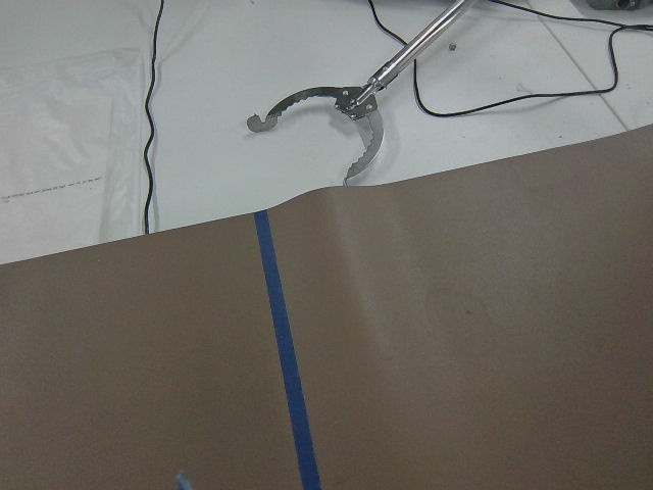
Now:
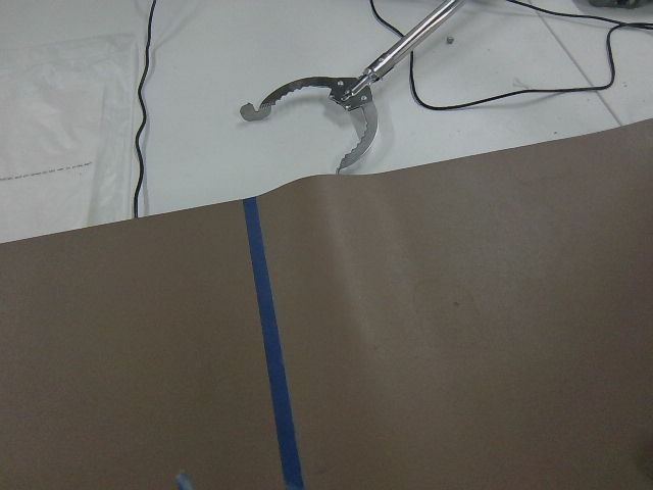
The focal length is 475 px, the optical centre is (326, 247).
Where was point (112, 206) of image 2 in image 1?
[123, 220]
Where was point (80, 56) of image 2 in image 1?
[87, 72]
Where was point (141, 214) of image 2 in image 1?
[152, 229]
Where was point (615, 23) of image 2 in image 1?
[617, 26]
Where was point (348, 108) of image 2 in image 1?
[353, 117]
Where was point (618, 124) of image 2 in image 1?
[624, 127]
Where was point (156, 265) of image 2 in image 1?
[171, 280]
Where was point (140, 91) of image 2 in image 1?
[147, 105]
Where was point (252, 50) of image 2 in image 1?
[257, 61]
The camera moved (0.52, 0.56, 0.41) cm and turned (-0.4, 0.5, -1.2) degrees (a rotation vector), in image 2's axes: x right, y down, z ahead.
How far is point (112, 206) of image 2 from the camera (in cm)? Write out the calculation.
Match in image 1: (123, 220)
Lens distortion: small
Corrected for the turn = (123, 220) rotated by (0.4, -0.5, 1.2) degrees = (119, 212)
Disparity in x = 119 − 112 = 7 px, too small to triangulate
Depth by eye ≈ 49.1 cm
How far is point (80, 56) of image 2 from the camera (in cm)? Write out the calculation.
Match in image 1: (87, 72)
Lens distortion: small
Corrected for the turn = (87, 72) rotated by (0.4, -0.5, 1.2) degrees = (85, 62)
Disparity in y = 62 − 56 = 6 px, too small to triangulate
Depth by eye ≈ 61.5 cm
